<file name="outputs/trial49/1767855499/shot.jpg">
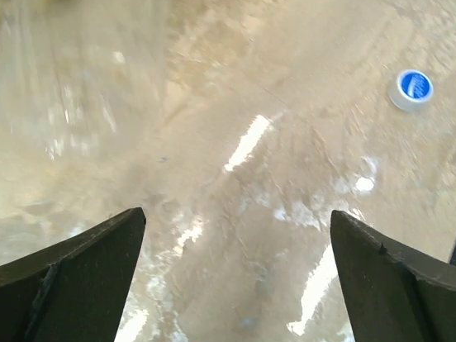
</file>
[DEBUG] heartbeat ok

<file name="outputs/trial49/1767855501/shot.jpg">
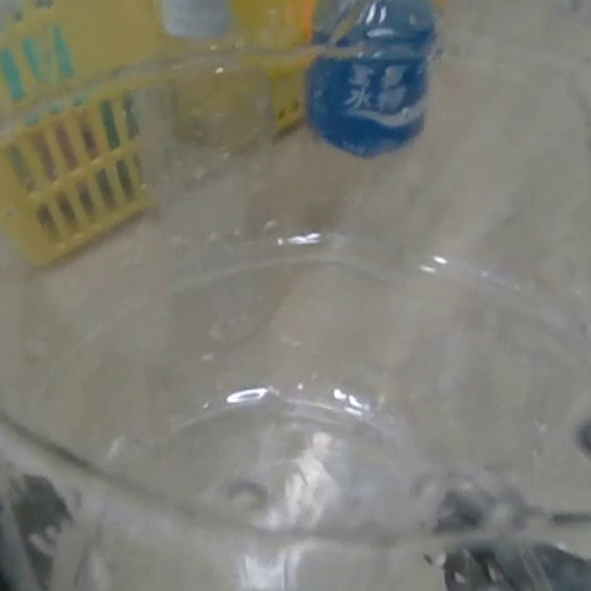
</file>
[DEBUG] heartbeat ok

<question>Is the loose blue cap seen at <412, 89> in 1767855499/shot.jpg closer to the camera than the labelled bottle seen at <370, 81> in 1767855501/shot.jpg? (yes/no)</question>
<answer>Yes.</answer>
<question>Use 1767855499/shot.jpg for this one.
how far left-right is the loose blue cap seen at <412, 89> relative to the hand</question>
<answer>13.6cm right.</answer>
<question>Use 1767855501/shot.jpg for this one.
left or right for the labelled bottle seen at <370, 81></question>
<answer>Right.</answer>
